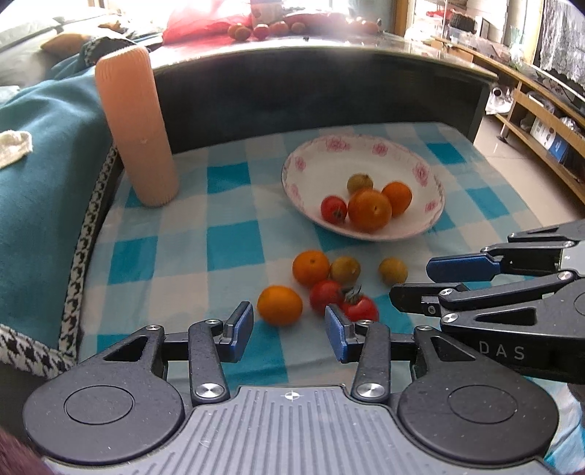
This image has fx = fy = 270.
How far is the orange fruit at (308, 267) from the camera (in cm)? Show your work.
Actual span ~ 3.1 cm
Edge pixels: (294, 276), (327, 258)
Span in the image = sqrt((327 - 294)**2 + (276 - 258)**2) = 38 px
Distance = focal length * actual span / span in the image = 270 * 3.1 / 38 = 22.0 cm
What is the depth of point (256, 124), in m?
0.35
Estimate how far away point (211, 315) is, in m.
0.21
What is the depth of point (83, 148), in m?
0.23
